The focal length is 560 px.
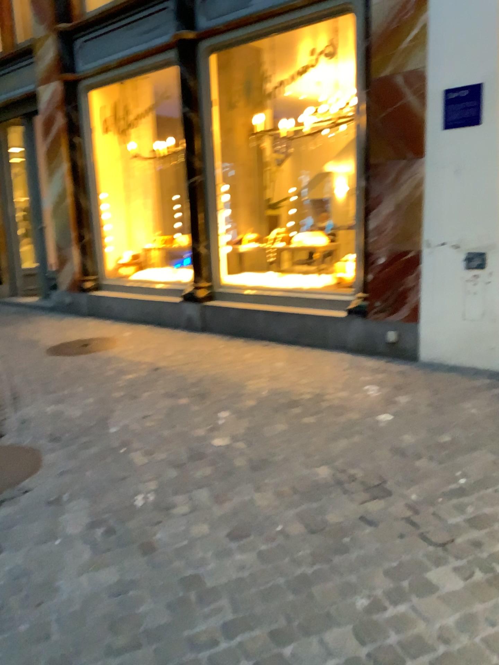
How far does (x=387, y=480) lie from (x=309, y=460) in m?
0.42

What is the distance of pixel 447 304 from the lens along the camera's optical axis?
4.30m

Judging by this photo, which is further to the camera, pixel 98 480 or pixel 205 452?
pixel 205 452

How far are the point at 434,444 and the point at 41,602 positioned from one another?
2.00 meters

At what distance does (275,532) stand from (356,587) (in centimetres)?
43

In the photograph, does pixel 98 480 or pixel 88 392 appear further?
pixel 88 392

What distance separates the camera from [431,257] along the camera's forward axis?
432 centimetres

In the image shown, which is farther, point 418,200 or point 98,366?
point 98,366

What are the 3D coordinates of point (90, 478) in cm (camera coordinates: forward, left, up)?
(281, 80, -77)

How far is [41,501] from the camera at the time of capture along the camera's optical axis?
2.61 metres

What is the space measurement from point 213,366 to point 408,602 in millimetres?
2978

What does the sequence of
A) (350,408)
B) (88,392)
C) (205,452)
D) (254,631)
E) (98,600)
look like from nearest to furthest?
(254,631) → (98,600) → (205,452) → (350,408) → (88,392)

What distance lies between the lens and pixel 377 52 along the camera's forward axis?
14.3ft

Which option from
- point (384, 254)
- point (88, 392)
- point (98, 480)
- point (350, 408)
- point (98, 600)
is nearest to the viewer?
point (98, 600)

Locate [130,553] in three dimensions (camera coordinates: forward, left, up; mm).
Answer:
(2148, 458, -883)

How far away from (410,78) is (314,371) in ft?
7.68

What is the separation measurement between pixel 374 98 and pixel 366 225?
103 cm

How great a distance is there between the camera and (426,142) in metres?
4.19

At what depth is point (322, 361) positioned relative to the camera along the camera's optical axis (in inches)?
180

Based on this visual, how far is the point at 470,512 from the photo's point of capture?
89.7 inches

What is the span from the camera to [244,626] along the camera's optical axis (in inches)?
68.3

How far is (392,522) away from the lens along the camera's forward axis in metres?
2.25

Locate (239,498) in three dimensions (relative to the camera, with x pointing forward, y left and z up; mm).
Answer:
(2494, 42, -780)
